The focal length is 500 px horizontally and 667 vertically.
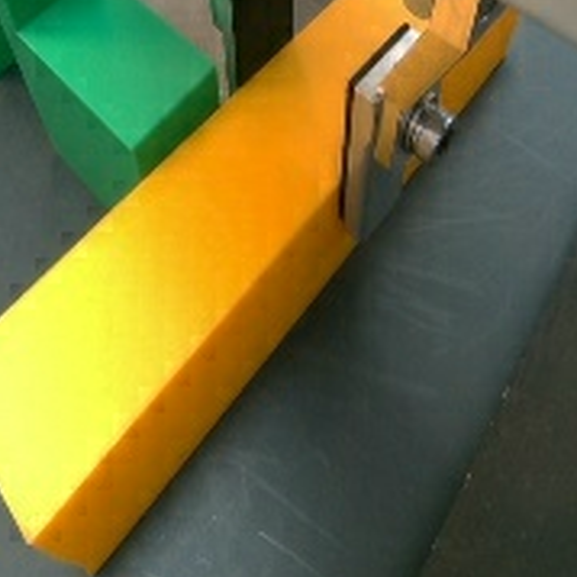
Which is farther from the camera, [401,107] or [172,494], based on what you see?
[172,494]

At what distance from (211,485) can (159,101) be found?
0.247 feet

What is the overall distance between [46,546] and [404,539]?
0.083 m

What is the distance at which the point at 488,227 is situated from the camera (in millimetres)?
166

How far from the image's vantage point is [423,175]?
173 mm

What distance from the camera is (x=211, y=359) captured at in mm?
112

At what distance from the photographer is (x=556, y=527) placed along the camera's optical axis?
10.5cm

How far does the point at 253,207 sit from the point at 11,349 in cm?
5.6

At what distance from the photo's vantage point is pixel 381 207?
126 millimetres

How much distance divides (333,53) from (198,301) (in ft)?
0.225

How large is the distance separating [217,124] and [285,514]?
7.7 cm

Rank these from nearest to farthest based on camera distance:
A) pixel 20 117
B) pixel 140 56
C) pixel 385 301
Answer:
pixel 140 56
pixel 385 301
pixel 20 117

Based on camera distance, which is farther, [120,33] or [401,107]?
[120,33]

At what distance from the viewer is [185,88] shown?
0.125m

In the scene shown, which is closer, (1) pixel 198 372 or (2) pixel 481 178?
(1) pixel 198 372

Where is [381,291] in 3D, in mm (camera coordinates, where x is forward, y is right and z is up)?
(156, 29, -1)

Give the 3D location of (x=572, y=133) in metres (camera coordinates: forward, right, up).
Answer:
(0.181, 0.104, 0.042)

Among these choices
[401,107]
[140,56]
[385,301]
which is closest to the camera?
[401,107]

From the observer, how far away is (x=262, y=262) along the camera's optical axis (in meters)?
0.113

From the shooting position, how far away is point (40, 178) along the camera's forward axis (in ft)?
0.560

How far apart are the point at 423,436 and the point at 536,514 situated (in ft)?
0.113

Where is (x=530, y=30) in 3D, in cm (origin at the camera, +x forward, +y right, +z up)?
(20.2, 9.9, 7.9)

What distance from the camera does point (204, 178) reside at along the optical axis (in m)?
0.121
